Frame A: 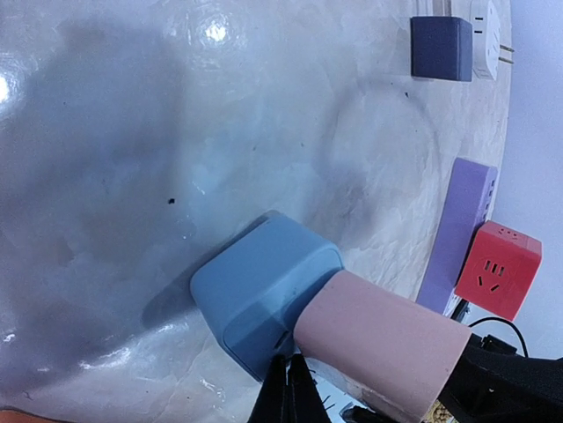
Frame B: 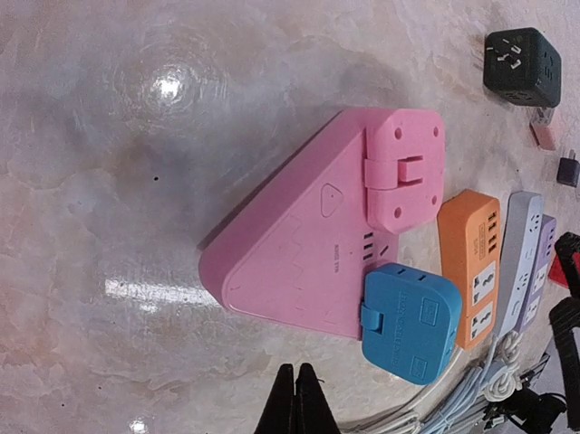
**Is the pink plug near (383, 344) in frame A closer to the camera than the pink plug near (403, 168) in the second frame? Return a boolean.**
True

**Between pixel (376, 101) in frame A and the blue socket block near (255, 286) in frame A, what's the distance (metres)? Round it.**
0.10 m.

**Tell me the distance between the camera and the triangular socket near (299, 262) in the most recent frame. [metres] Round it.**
0.15 m.

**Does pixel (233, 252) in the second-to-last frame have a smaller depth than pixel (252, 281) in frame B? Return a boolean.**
True

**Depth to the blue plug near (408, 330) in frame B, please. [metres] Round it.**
0.16 m.

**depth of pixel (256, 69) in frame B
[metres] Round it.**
0.16 m.

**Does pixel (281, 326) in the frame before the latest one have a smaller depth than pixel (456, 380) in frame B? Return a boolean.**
True

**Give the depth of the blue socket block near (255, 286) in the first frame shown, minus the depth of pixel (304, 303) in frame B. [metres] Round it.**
-0.07 m.

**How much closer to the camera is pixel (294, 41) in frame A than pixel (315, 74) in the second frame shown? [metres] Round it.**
0.08 m.

